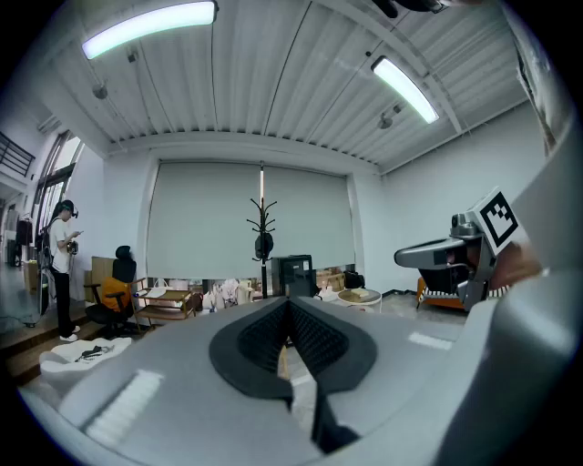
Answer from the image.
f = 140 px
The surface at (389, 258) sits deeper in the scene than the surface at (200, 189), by 77 centimetres.
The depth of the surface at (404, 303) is 190 centimetres.
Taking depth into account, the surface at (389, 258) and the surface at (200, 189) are 379 centimetres apart.
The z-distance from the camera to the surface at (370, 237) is 246 centimetres.
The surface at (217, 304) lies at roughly 150 centimetres from the camera.
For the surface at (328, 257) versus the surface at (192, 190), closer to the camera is the surface at (192, 190).
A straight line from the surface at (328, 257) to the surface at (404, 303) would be 170 centimetres long.
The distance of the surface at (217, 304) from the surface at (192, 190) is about 165 centimetres.
